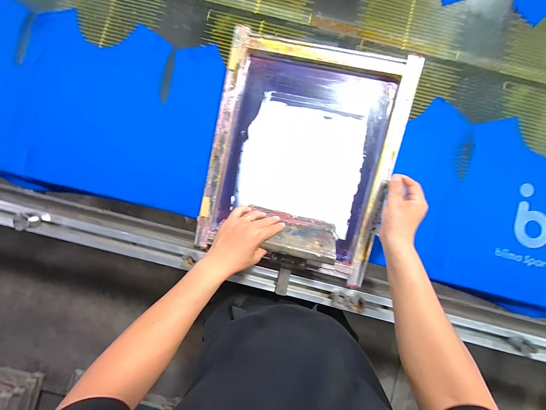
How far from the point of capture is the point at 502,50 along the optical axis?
1.971 feet

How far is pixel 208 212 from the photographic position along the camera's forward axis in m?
0.54

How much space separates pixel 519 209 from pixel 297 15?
75.0 centimetres

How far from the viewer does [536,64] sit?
1.937 feet

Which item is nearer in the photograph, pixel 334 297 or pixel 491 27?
pixel 334 297

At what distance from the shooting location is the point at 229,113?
1.709ft

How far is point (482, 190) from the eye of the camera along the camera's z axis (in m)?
0.60

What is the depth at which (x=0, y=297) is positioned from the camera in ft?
4.21

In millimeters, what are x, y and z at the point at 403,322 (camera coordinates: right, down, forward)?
(214, 191, 379)

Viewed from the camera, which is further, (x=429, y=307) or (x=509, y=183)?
(x=509, y=183)

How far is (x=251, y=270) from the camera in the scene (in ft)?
1.85

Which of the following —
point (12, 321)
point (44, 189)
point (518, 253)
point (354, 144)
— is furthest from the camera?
point (12, 321)

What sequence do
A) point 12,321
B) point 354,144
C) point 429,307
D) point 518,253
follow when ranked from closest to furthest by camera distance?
point 429,307, point 354,144, point 518,253, point 12,321

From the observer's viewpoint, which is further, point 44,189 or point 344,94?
point 44,189

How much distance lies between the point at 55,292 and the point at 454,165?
1.94m

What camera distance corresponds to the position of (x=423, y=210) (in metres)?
0.42

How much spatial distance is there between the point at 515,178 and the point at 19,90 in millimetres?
1297

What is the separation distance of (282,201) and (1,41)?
2.779ft

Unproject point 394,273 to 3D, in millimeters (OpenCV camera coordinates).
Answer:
(212, 119, 407)

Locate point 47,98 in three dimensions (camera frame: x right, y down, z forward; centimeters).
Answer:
(-60.0, -28.2, 61.7)

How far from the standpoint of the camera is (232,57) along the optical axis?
511 millimetres

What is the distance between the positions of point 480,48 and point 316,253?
0.72m

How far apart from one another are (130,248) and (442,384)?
65.9cm
